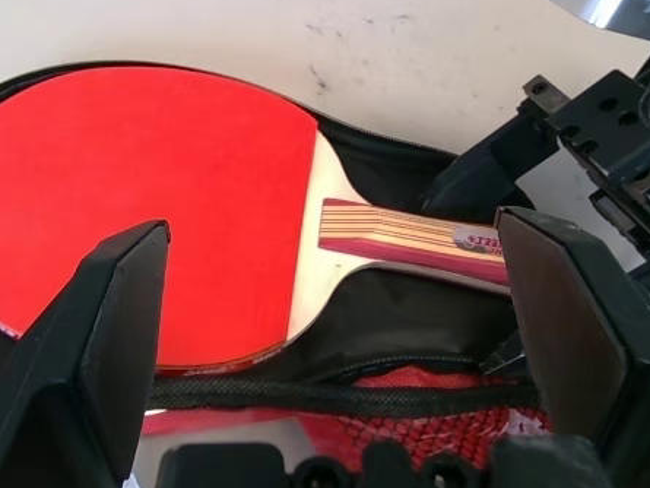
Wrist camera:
When you look at this photo, can you tell me which of the two, the spot at <148, 250> or the spot at <446, 38>, is positioned farther away from the camera that took it? Tell me briefly.
The spot at <446, 38>.
depth of the spot at <320, 310>
Answer in cm. Tell me briefly.
Close to 23.3 centimeters.
Pick the nearer of the spot at <13, 230> and the spot at <174, 469>. Tell me briefly.
The spot at <174, 469> sits closer.
Depth comparison between the spot at <503, 98> and the spot at <433, 168>: which is farther? Tell me briefly.
The spot at <503, 98>, it's more distant.
dist the spot at <174, 469> to the spot at <433, 168> in cm? Tell me briefly.
I get 25.5 centimeters.
